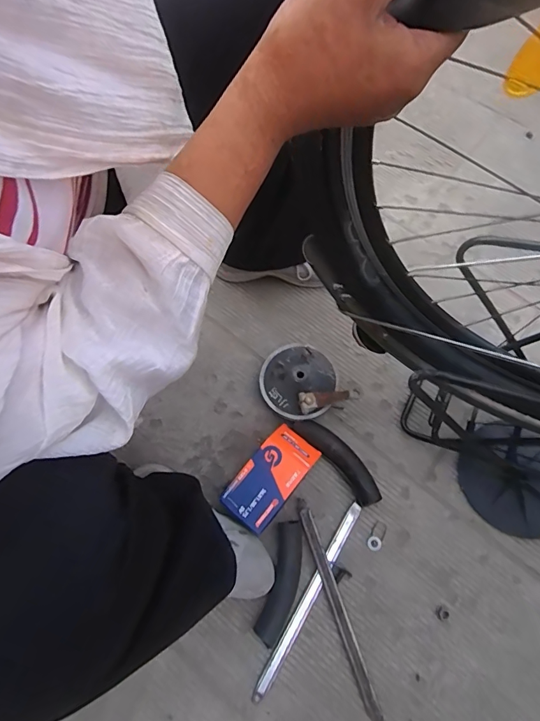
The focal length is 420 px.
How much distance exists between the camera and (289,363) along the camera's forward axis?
69.1 cm

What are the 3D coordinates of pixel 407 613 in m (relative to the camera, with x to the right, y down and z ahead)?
(0.193, 0.357, 0.597)

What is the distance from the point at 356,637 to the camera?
58.3 cm

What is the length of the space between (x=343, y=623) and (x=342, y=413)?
0.985 feet

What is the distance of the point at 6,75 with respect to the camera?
0.169 m

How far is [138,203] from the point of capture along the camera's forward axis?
249 mm

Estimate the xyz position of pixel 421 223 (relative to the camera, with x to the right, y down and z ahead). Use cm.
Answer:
(30.6, -27.6, 85.2)

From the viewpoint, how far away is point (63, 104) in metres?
0.194

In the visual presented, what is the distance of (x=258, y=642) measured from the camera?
1.909ft

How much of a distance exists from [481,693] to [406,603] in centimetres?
13.5

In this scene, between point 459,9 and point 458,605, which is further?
point 458,605

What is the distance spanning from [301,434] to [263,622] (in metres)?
0.265

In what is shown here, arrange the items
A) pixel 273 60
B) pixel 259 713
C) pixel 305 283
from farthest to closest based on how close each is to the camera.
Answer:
pixel 305 283
pixel 259 713
pixel 273 60

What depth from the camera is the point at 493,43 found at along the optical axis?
0.968 metres

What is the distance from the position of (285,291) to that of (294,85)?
57.3 centimetres

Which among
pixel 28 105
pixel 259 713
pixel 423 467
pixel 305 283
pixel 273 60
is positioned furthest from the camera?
pixel 305 283

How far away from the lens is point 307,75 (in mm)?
210

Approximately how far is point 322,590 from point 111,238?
0.561 meters

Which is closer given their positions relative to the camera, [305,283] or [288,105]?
[288,105]

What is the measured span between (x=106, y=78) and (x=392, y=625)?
0.686 meters

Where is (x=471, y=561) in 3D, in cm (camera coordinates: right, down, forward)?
(29.4, 29.2, 61.7)

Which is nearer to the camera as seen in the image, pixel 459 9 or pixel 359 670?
pixel 459 9

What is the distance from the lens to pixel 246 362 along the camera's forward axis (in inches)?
28.99
